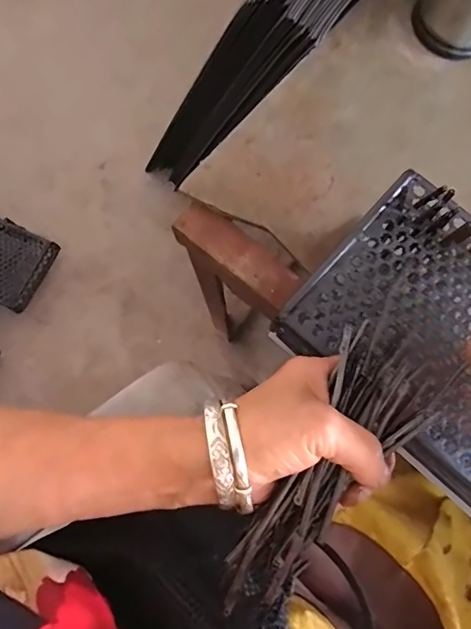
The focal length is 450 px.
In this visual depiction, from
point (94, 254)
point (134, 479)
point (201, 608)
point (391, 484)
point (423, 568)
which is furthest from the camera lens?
point (94, 254)

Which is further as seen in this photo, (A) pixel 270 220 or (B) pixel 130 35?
(B) pixel 130 35

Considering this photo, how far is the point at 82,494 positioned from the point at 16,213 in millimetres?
813

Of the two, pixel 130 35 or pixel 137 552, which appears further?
pixel 130 35

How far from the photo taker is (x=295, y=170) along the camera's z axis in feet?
1.300

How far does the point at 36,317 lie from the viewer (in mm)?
896

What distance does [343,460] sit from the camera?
217 mm

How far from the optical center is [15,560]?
25.4 cm

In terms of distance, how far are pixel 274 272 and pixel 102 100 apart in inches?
30.70

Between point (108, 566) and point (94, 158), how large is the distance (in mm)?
870

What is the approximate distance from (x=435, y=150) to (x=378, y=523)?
32.5cm

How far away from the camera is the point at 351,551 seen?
1.129 ft

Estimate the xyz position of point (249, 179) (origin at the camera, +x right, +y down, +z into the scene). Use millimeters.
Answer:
(13, -118, 393)

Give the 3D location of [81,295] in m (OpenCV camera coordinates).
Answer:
(-0.312, -0.038, 0.916)

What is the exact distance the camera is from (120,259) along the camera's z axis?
0.943 metres

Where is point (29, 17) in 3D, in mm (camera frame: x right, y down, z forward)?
(-434, -626, 969)

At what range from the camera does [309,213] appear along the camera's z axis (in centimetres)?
39.0

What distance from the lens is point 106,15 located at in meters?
0.984

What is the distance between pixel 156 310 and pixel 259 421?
71.5 centimetres

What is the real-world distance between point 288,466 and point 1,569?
6.78 inches

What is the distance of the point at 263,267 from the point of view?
39.5 cm

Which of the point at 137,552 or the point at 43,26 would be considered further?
the point at 43,26

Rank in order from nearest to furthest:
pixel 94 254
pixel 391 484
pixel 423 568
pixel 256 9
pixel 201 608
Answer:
pixel 201 608, pixel 423 568, pixel 391 484, pixel 256 9, pixel 94 254
